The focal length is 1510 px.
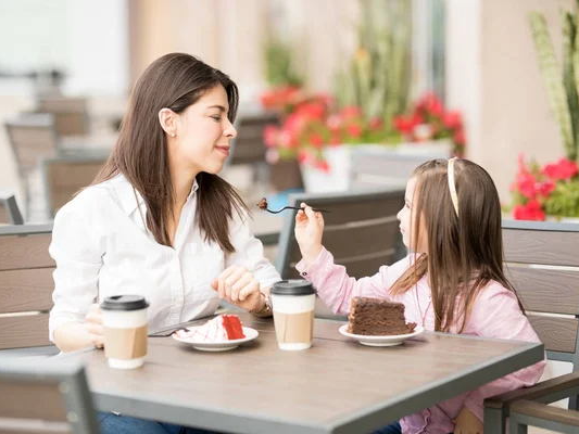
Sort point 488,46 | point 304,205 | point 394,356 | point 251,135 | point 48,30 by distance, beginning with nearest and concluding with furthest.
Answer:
1. point 394,356
2. point 304,205
3. point 488,46
4. point 251,135
5. point 48,30

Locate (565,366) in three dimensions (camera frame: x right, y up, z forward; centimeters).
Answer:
(88, -48, 482)

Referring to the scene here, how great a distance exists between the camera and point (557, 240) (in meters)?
3.50

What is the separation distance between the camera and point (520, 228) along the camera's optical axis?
11.8 ft

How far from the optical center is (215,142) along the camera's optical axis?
11.1 feet

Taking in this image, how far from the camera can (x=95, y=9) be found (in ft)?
69.7

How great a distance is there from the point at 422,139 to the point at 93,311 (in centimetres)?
631

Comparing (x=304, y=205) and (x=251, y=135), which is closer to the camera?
(x=304, y=205)

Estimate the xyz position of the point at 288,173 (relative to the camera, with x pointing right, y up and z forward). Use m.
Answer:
(-0.01, 0.33, 11.46)

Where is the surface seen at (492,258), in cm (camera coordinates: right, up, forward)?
(43, -9, 316)

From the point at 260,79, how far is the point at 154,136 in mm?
14179

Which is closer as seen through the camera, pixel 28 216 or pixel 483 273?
pixel 483 273

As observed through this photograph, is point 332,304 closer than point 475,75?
Yes

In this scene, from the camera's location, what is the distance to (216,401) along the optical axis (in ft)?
7.41

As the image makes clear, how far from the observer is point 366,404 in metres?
2.23

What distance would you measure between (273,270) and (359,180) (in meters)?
2.76

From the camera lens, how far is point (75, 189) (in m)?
6.15

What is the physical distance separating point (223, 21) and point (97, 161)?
13.5m

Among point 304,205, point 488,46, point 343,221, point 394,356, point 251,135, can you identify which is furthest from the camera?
point 251,135

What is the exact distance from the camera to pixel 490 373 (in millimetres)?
2575

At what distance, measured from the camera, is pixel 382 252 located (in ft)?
15.0

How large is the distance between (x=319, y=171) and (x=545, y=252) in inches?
219

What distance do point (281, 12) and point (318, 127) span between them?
8.30 m
